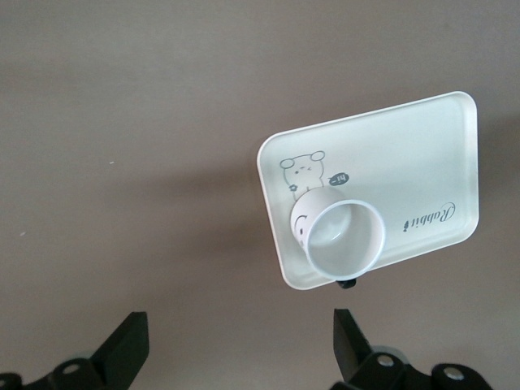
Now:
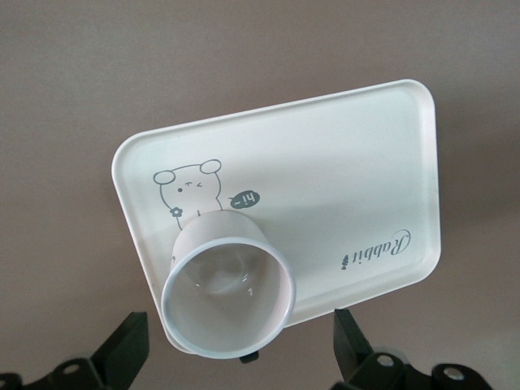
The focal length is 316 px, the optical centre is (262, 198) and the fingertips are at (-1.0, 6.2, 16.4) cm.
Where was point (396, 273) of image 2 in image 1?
[443, 235]
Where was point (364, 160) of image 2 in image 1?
[422, 150]
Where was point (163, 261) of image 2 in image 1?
[282, 222]
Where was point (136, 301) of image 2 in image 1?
[261, 251]
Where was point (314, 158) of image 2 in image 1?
[387, 149]
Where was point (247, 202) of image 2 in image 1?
[340, 181]
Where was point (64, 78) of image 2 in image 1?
[228, 98]
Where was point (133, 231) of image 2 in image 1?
[267, 200]
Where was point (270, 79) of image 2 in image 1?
[359, 95]
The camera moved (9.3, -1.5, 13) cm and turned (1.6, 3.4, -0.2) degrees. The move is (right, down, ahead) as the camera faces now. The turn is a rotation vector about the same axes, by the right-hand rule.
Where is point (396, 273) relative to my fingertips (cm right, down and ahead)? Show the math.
Same point in image 1: (443, 235)
Lens distortion: small
With the camera's turn undone = (443, 235) rotated by (-1.6, -3.4, 0.2) degrees = (419, 243)
Parallax in y = 243 − 273 = -30 px
Pixels from centre = 243 − 198 = 45 px
Depth = (focal length × move down − pixels from centre × move ahead) / parallax = (316 × (-1.5) − 45 × 13) / (-30) = (-474 − 585) / (-30) = -1059 / (-30) = 35.3 cm
Right of the camera = (x − centre x) × depth / focal length = (396 − 262) × 35.3 / 316 = 15.0 cm
Down from the camera = (y − centre y) × depth / focal length = (273 − 198) × 35.3 / 316 = 8.4 cm
Offset = (right, down, depth) − fingertips = (15.0, 8.4, 35.3) − (-1.0, 6.2, 16.4) = (16.0, 2.2, 18.9) cm
Would the fingertips close on that exact spot? no
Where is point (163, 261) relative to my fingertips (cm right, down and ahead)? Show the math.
Same point in image 1: (282, 222)
Lens distortion: small
With the camera's turn undone = (282, 222) rotated by (-1.6, -3.4, 0.2) degrees = (263, 231)
Parallax in x = 263 − 163 = 100 px
Pixels from centre = 263 − 262 = 1 px
Depth = (focal length × move right − pixels from centre × move ahead) / parallax = (316 × 9.3 − 1 × 13) / 100 = (2938.8 − 13) / 100 = 2925.8 / 100 = 29.3 cm
Right of the camera = (x − centre x) × depth / focal length = (163 − 262) × 29.3 / 316 = -9.2 cm
Down from the camera = (y − centre y) × depth / focal length = (261 − 198) × 29.3 / 316 = 5.8 cm
Offset = (right, down, depth) − fingertips = (-9.2, 5.8, 29.3) − (-1.0, 6.2, 16.4) = (-8.2, -0.4, 12.9) cm
Would the fingertips close on that exact spot? no
